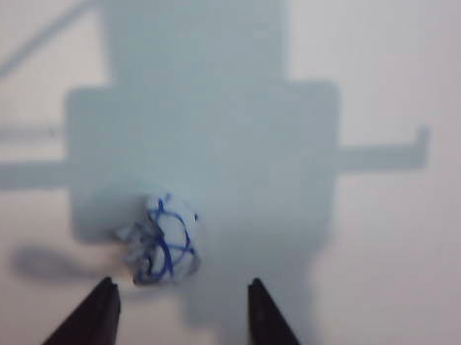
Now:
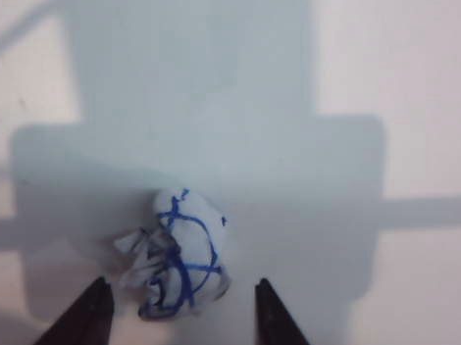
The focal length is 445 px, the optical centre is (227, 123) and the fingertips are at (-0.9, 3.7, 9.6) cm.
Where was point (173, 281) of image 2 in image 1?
[158, 255]
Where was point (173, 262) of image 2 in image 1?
[159, 243]
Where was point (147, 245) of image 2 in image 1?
[140, 234]
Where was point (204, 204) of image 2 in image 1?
[182, 204]
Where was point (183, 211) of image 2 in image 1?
[167, 209]
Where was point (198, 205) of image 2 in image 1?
[178, 205]
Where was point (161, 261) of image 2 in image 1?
[150, 243]
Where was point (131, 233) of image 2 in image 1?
[128, 227]
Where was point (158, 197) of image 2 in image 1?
[149, 199]
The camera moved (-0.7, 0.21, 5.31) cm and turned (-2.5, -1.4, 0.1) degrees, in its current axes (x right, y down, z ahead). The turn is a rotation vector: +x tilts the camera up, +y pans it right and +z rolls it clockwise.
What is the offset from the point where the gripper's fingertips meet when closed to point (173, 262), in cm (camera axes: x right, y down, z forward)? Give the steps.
Match in image 1: (159, 243)
Lens distortion: small
With the camera's turn undone = (159, 243) rotated by (2.5, 1.4, -0.1) degrees = (171, 222)
Disparity in y = 222 − 262 = -40 px
Pixels from centre = 222 − 123 = 99 px
Depth = (focal length × move down − pixels from centre × move ahead) / disparity = (445 × 0.21 − 99 × 5.31) / (-40) = (93.45 − 525.69) / (-40) = -432.24 / (-40) = 10.8 cm
Right of the camera = (x − centre x) × depth / focal length = (173 − 227) × 10.8 / 445 = -1.3 cm
Down from the camera = (y − centre y) × depth / focal length = (262 − 123) × 10.8 / 445 = 3.4 cm
Offset = (right, down, depth) − fingertips = (-1.3, 3.4, 10.8) − (-0.9, 3.7, 9.6) = (-0.4, -0.3, 1.2) cm
Between the fingers? maybe
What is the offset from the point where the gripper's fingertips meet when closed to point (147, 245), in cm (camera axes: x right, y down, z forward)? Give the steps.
Match in image 1: (140, 234)
Lens distortion: small
With the camera's turn undone = (140, 234) rotated by (2.5, 1.4, -0.1) degrees = (152, 213)
Disparity in y = 213 − 245 = -32 px
Pixels from centre = 213 − 123 = 90 px
Depth = (focal length × move down − pixels from centre × move ahead) / disparity = (445 × 0.21 − 90 × 5.31) / (-32) = (93.45 − 477.9) / (-32) = -384.45 / (-32) = 12.0 cm
Right of the camera = (x − centre x) × depth / focal length = (147 − 227) × 12.0 / 445 = -2.2 cm
Down from the camera = (y − centre y) × depth / focal length = (245 − 123) × 12.0 / 445 = 3.3 cm
Offset = (right, down, depth) − fingertips = (-2.2, 3.3, 12.0) − (-0.9, 3.7, 9.6) = (-1.3, -0.4, 2.4) cm
Between the fingers? no
